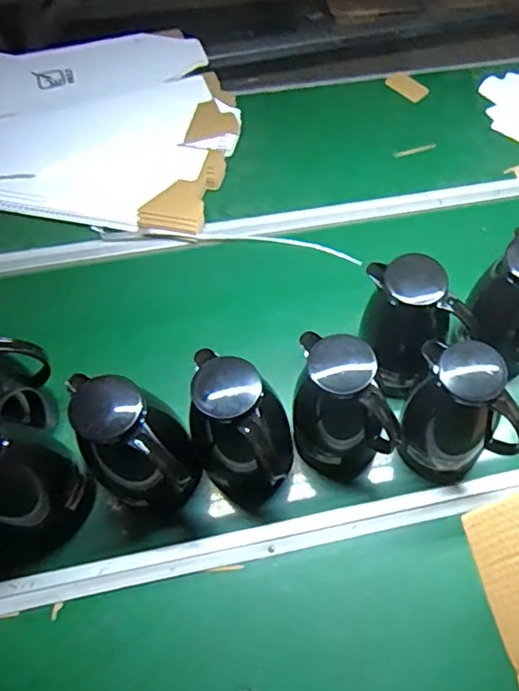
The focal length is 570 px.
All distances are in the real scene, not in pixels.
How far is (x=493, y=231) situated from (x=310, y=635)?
2.467 feet

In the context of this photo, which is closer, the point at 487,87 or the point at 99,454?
the point at 99,454

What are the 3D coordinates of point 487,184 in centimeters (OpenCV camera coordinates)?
(43.8, -30.5, 107.3)

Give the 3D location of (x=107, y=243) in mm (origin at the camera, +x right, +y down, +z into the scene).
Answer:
(-246, -166, 1033)

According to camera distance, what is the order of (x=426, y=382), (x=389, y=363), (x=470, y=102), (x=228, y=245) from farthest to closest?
1. (x=470, y=102)
2. (x=228, y=245)
3. (x=389, y=363)
4. (x=426, y=382)

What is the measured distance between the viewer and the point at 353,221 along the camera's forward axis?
3.450 ft

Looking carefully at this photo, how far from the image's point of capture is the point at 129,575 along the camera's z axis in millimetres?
750

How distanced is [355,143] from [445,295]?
1.803ft

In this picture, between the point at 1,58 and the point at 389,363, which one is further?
the point at 1,58

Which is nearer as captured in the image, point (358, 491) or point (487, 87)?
point (358, 491)

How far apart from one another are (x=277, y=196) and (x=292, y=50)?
38.35 inches

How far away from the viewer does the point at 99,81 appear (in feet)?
4.044

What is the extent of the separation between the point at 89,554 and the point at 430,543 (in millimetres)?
472

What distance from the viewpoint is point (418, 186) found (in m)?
1.111

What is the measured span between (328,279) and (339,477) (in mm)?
390

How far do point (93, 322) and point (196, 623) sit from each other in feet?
1.955

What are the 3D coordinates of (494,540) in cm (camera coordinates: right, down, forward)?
(21.4, 17.8, 48.0)

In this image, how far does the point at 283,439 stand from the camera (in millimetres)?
768

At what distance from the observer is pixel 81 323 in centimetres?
110.9

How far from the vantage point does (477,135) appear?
113.0 cm

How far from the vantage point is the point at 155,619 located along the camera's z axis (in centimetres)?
72.5

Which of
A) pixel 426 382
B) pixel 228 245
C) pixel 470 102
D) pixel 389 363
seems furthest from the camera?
pixel 470 102

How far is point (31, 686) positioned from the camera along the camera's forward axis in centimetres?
71.8
